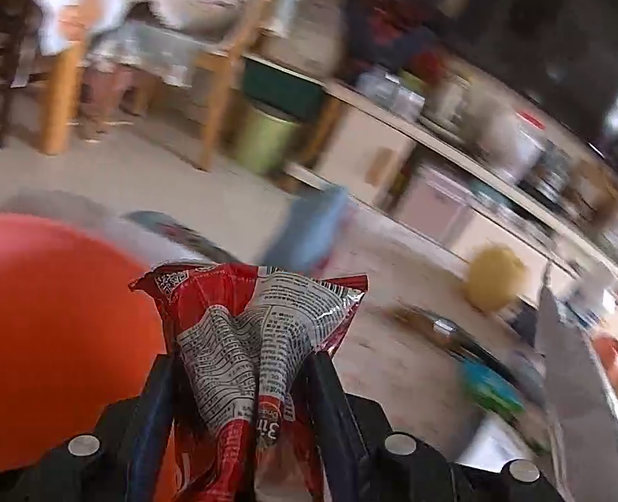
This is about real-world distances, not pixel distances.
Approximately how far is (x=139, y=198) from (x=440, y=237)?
1022 mm

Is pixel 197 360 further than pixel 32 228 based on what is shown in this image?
No

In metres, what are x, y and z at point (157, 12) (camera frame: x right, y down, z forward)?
(-0.407, -0.691, 1.013)

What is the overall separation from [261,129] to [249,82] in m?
0.185

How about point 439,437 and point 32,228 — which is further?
point 439,437

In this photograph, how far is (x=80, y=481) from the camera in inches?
2.33

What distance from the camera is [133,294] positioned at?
19.8 cm

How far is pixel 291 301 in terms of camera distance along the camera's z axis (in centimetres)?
11.9

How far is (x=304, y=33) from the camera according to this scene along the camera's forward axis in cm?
139.7

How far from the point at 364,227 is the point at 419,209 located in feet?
3.271

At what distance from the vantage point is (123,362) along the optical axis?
0.206 metres

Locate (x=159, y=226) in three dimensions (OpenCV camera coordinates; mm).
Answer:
(-237, -40, 640)

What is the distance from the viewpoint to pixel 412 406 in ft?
0.960

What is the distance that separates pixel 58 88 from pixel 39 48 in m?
0.143

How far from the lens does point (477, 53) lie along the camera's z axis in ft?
4.626

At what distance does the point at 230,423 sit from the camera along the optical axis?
0.299ft

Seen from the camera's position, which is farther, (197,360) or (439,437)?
(439,437)

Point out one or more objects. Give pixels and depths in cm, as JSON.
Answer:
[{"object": "green bin", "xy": [270, 134], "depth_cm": 148.8}]
